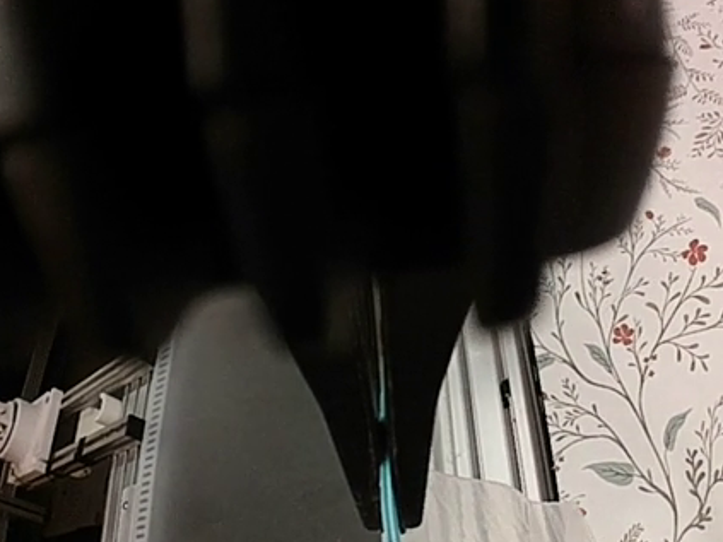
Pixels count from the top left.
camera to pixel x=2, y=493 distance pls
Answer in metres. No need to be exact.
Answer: approximately 2.47 metres
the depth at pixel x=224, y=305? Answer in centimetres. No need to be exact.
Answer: approximately 71 centimetres
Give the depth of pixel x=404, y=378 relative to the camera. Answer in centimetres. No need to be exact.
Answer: approximately 10 centimetres
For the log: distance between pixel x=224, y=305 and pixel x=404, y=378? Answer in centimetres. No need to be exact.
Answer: approximately 64 centimetres
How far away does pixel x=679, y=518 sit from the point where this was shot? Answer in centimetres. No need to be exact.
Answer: approximately 28 centimetres
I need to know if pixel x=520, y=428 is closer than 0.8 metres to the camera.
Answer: yes
